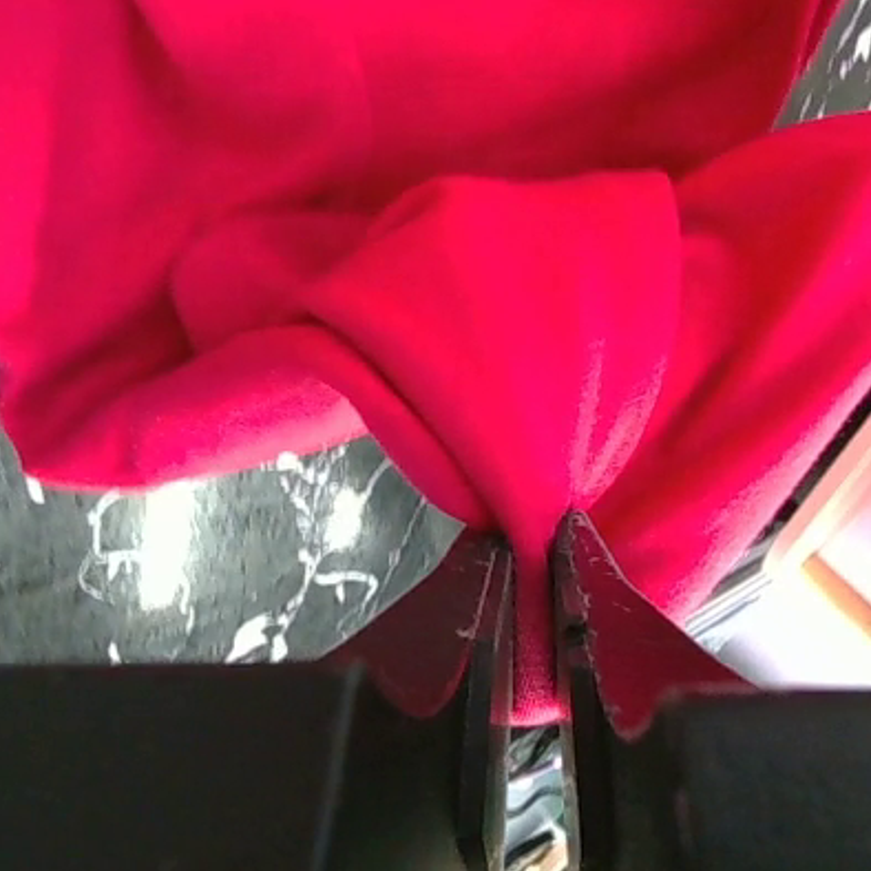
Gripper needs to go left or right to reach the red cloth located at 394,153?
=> Left.
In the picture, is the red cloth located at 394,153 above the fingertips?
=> Yes.
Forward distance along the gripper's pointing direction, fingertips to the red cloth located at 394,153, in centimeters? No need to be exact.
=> About 8 centimeters.
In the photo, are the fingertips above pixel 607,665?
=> Yes.
